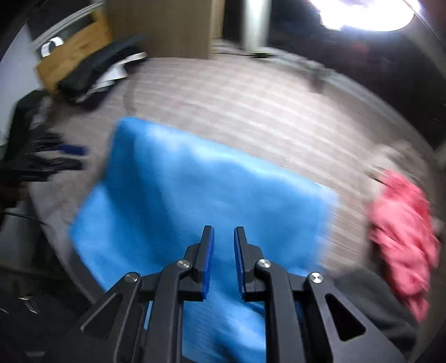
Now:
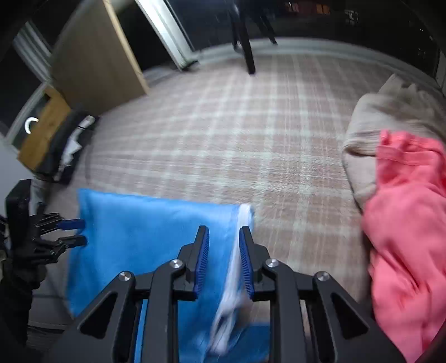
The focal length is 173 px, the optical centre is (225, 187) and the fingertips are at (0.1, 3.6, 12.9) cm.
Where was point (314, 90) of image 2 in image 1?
[355, 126]
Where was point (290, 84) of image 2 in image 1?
[340, 114]
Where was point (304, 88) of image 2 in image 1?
[349, 121]
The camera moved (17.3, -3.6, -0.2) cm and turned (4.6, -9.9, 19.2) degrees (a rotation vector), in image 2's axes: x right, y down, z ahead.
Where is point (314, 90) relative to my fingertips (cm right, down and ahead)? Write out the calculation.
Same point in image 1: (355, 126)
Lens distortion: too large to triangulate
Depth by eye ~ 22.1 cm
Right of the camera ~ 14.6 cm
Down from the camera ~ -15.9 cm
Offset = (right, down, depth) - fingertips = (14.6, -15.9, 22.1) - (0.1, 3.6, 12.9) = (14.5, -19.5, 9.2) cm
Would closing now pinch that exact spot? no
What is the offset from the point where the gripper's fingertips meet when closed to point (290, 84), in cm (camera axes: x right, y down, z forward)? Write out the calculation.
Same point in image 1: (340, 114)
Lens distortion: too large to triangulate
Depth by eye ~ 24.2 cm
Right of the camera ~ 11.1 cm
Down from the camera ~ -17.5 cm
Offset = (right, down, depth) - fingertips = (11.1, -17.5, 24.2) - (0.1, 3.6, 12.9) = (11.0, -21.1, 11.3) cm
Would closing now pinch that exact spot? no
